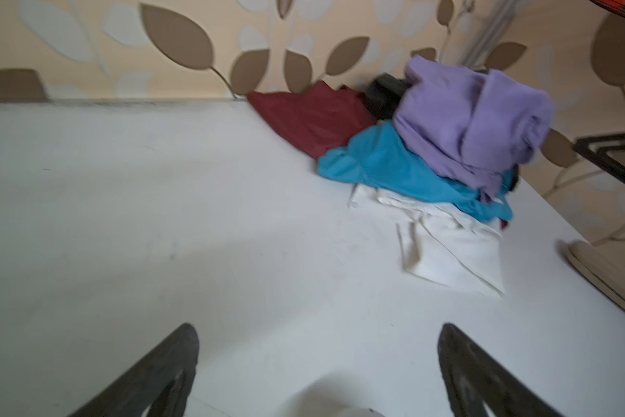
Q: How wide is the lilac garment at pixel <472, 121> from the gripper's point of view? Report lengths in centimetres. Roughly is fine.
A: About 25 cm, judging by the image.
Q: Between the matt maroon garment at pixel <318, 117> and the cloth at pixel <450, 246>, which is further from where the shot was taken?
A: It's the matt maroon garment.
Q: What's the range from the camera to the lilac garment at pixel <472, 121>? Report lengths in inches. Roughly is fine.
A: Around 17 in.
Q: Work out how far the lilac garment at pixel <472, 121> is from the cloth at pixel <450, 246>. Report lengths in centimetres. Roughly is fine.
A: Estimated: 21 cm.
